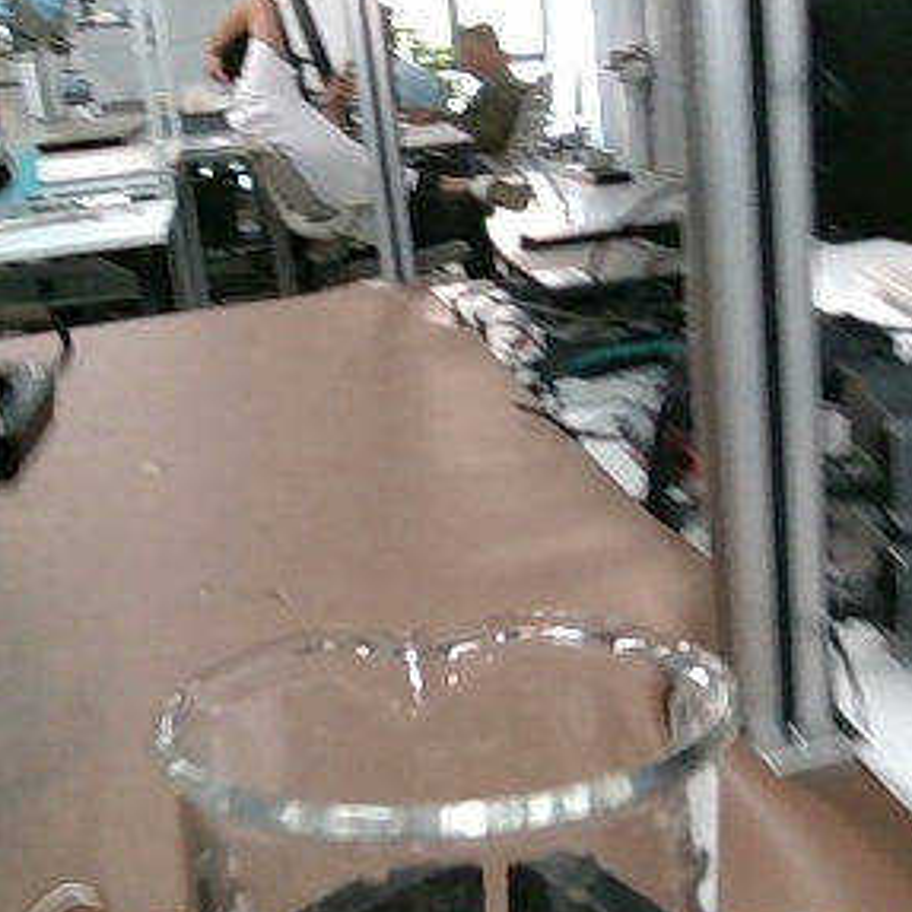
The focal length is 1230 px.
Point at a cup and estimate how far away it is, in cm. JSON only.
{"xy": [449, 834], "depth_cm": 9.7}
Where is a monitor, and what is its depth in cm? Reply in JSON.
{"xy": [894, 1], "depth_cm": 87.3}
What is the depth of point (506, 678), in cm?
14.0
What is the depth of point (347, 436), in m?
1.004
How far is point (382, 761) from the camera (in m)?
0.136
